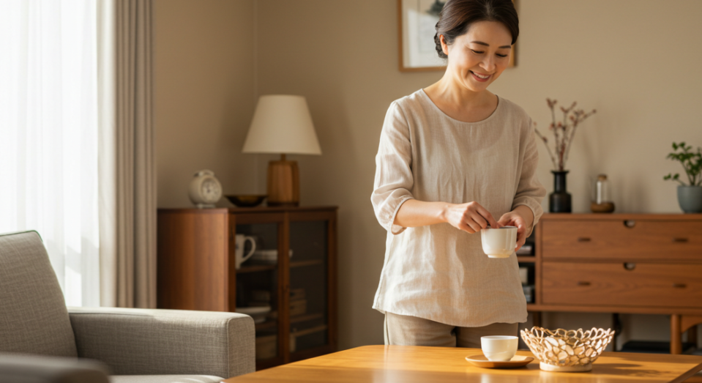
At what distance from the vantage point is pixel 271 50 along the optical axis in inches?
182

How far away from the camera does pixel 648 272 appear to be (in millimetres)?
3627

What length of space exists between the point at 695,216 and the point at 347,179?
5.42 feet

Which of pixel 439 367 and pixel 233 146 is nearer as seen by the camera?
pixel 439 367

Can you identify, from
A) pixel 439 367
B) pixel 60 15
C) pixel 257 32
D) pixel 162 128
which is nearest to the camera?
pixel 439 367

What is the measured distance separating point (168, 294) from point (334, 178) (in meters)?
1.16

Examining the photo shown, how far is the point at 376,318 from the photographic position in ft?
14.5

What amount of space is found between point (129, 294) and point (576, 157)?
80.1 inches

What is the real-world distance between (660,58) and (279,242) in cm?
184

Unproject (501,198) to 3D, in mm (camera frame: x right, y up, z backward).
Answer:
(308, -15, -1874)

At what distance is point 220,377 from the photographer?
255cm

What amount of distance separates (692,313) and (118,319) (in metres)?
2.20

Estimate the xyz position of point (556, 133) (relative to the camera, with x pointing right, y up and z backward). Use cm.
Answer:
(91, 26, -403)

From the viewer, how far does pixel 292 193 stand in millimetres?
4150

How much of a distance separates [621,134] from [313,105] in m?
1.48

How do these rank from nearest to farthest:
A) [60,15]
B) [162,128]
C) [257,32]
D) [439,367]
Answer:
[439,367]
[60,15]
[162,128]
[257,32]

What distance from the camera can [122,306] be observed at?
343 cm

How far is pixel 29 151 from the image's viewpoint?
10.4 feet

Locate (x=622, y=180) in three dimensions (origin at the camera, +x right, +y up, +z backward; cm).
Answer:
(120, 5, -404)

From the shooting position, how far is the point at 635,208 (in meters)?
4.02

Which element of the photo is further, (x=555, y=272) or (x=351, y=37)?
(x=351, y=37)

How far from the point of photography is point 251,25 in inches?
182

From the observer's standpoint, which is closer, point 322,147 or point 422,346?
point 422,346
